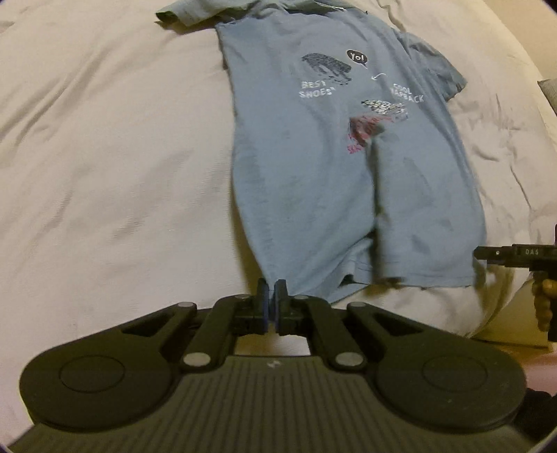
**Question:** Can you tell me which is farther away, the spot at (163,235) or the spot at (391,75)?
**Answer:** the spot at (391,75)

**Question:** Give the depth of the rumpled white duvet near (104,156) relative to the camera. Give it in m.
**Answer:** 0.182 m

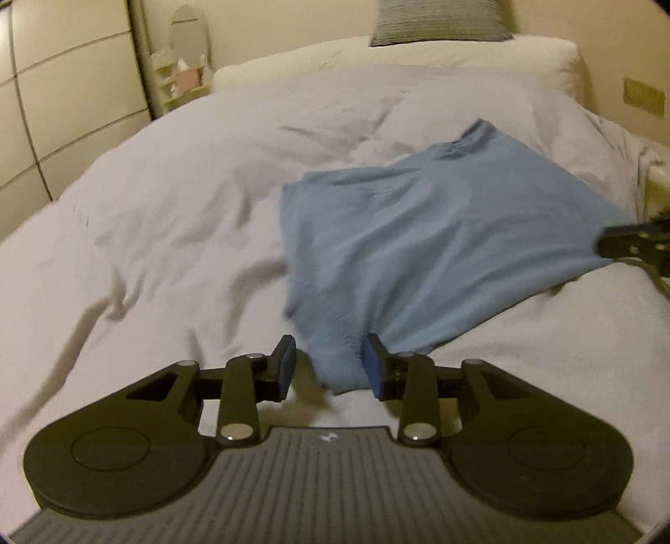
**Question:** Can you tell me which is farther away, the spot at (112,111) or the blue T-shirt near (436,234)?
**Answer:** the spot at (112,111)

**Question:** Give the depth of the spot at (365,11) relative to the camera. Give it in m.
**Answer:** 0.815 m

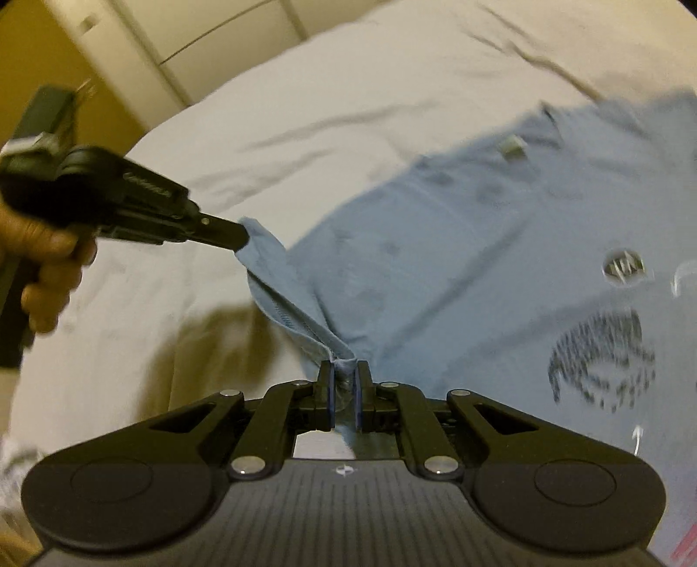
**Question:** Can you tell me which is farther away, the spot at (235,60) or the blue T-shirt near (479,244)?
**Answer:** the spot at (235,60)

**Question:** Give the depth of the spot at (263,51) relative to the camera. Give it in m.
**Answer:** 1.327 m

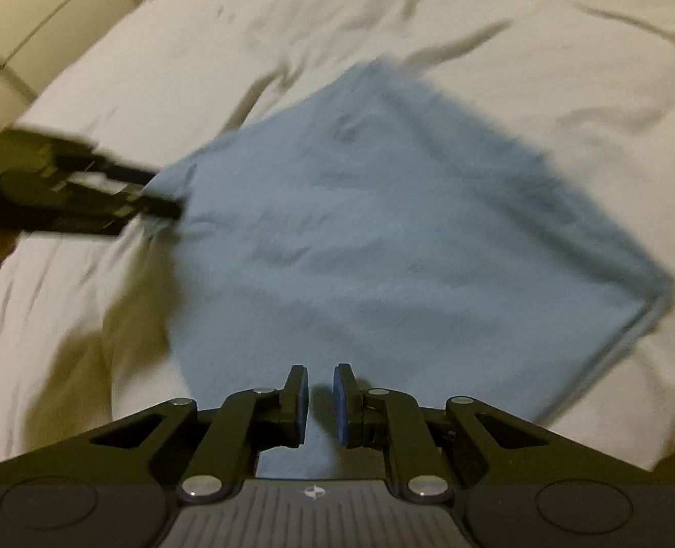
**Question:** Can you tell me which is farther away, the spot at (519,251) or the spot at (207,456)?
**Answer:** the spot at (519,251)

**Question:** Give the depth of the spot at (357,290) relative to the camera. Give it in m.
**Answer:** 0.185 m

